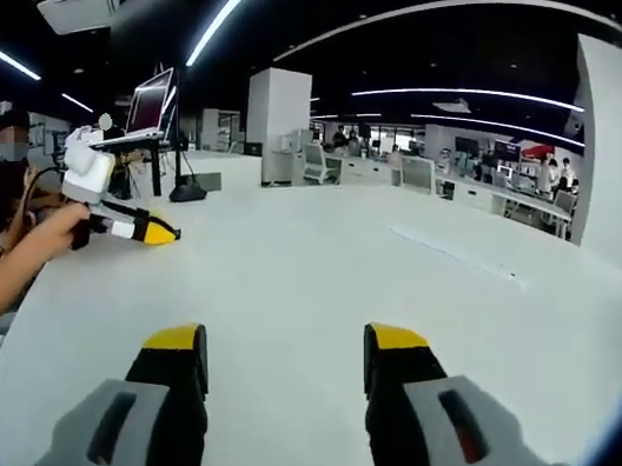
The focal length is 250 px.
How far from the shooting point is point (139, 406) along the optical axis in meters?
0.044

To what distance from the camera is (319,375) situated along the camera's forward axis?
0.158m

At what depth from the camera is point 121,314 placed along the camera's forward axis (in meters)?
0.170

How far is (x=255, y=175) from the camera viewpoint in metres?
2.265

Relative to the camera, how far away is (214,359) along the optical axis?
156 millimetres

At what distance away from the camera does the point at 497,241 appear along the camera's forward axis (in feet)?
1.716

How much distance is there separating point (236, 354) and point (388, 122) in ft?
18.551

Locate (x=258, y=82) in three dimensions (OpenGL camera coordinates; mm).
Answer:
(-1060, 3211, -4555)

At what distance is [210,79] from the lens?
4510 mm

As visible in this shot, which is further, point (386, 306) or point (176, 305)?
point (386, 306)

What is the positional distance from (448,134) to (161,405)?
564.5cm

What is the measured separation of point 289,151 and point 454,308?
455.8cm

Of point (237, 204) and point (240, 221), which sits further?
point (237, 204)

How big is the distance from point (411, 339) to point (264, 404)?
0.100 meters

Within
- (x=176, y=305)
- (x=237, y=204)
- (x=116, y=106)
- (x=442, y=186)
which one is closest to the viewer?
(x=176, y=305)

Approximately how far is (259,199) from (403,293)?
0.490 m

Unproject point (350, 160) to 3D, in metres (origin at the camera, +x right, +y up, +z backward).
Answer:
(0.523, 0.934, -3.126)

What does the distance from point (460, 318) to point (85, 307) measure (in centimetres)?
39.0

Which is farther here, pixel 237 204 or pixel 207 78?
pixel 207 78

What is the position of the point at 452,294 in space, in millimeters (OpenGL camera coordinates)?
(187, -81, -282)

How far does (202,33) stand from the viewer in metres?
2.582

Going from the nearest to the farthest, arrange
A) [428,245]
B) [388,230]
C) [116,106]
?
[428,245] < [388,230] < [116,106]

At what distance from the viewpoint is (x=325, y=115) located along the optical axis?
5.371 metres
